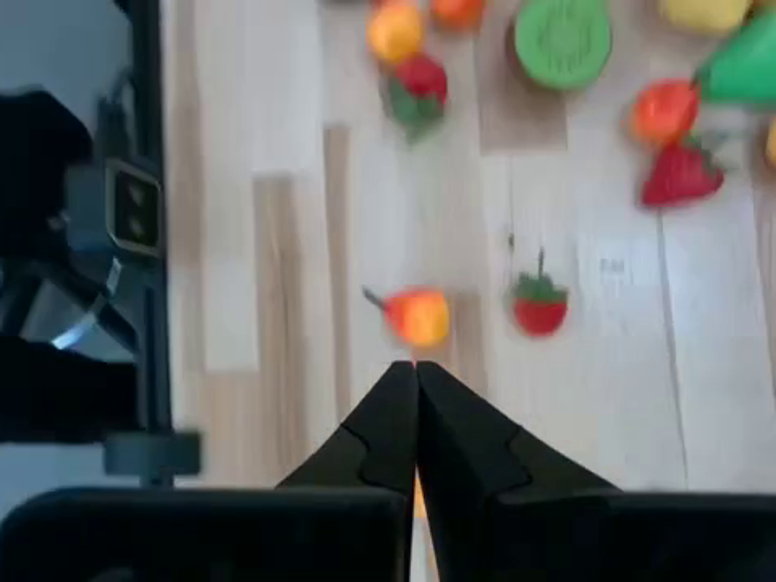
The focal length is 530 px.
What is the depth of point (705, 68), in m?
0.267
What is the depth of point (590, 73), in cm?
25.7
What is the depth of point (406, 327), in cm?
26.2
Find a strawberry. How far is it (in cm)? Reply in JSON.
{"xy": [686, 178], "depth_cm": 24.6}
